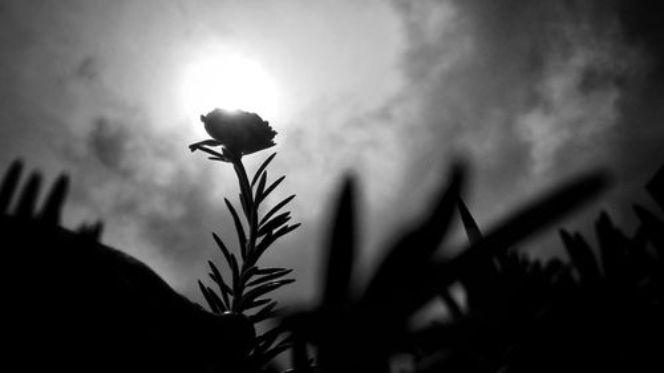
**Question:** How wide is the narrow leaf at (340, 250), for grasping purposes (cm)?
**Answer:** To grasp the narrow leaf at (340, 250), the gripper must open about 0.3 cm.

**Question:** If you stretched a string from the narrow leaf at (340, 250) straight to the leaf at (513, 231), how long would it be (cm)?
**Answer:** Measured point to point, the narrow leaf at (340, 250) and the leaf at (513, 231) are 2.0 cm apart.

